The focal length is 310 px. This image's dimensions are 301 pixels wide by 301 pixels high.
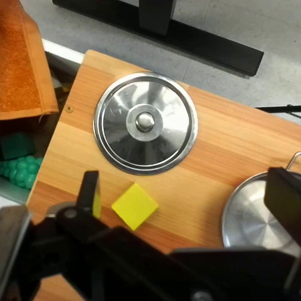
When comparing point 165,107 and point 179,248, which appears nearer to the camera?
point 179,248

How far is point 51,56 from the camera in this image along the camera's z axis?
1.100 feet

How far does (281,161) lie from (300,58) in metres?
0.717

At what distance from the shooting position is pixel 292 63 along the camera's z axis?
90.8cm

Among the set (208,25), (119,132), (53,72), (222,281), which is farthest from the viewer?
(208,25)

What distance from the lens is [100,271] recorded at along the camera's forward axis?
0.094 metres

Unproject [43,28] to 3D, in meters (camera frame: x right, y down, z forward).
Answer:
(-0.327, -0.374, 0.923)

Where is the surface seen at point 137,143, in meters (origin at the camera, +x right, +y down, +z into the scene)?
(-0.014, -0.007, 0.311)

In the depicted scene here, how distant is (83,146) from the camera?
0.311 metres

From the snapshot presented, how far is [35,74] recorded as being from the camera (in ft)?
1.048

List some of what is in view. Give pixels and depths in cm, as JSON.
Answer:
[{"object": "steel lid", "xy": [145, 122], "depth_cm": 31.0}, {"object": "yellow cube", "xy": [135, 207], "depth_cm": 29.0}, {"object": "small steel pan", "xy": [253, 213], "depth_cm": 31.6}]

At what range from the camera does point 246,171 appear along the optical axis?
12.53 inches

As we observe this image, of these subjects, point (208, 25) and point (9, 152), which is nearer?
point (9, 152)

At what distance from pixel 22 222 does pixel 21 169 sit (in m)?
0.287

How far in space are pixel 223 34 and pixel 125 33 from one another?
0.962 ft

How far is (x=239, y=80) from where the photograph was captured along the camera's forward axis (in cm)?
90.9

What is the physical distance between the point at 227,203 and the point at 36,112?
21.6 cm

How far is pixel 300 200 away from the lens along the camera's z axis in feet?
0.433
